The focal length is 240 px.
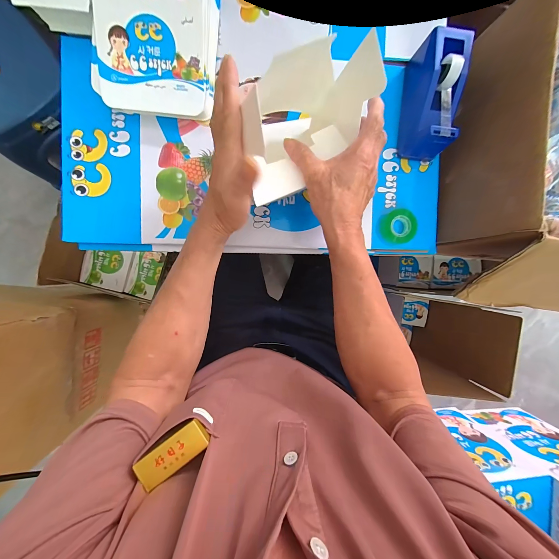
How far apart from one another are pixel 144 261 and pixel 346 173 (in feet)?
1.769

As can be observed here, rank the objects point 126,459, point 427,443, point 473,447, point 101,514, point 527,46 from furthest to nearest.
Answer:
1. point 473,447
2. point 527,46
3. point 427,443
4. point 126,459
5. point 101,514

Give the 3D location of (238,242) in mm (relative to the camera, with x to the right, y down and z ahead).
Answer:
(-73, -65, 432)

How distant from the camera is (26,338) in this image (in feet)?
1.127

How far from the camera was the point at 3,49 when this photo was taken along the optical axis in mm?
608

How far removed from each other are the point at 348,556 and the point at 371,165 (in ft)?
1.075

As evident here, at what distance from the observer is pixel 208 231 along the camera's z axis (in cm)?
28.7

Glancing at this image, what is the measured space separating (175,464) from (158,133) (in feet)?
1.367

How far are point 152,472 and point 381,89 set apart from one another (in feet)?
1.296

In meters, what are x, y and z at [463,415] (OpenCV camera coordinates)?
(0.801, 0.591, 1.060)

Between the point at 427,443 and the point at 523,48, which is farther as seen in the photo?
the point at 523,48

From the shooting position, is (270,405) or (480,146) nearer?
(270,405)

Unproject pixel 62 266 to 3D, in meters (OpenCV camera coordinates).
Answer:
(-0.478, -0.028, 0.538)

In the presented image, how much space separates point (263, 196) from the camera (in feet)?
1.011

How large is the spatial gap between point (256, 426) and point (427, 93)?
47.8 centimetres

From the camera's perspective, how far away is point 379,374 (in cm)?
29.0

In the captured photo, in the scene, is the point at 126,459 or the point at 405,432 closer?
the point at 126,459

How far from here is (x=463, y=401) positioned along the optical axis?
1119 millimetres

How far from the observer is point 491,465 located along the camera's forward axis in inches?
31.08

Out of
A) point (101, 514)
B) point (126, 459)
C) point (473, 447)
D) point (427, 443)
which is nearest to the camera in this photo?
point (101, 514)

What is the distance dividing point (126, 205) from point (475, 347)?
95.3cm

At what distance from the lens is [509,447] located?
2.866 ft

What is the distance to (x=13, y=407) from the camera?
32.8 centimetres
